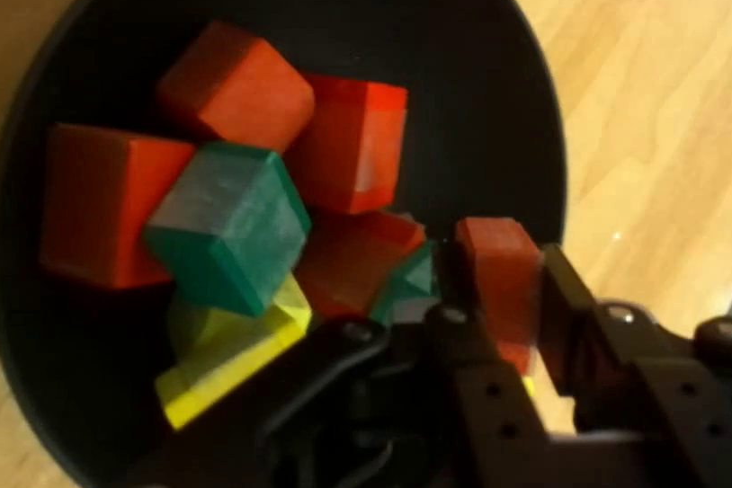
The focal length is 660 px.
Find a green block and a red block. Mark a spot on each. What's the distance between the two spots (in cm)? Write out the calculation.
Green block: at (227, 227), depth ≈ 15.8 cm
Red block: at (236, 94), depth ≈ 17.7 cm
Offset across the image ≈ 3.6 cm
Depth offset = 17.7 − 15.8 = 1.9 cm
Distance = √(offset across the image² + depth offset²) = √(3.6² + 1.9²) = 4.1 cm
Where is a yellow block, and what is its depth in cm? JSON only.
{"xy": [227, 344], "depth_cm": 18.0}
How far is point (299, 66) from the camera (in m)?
0.22
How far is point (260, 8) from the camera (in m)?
0.20
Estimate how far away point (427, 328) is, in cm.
12.4
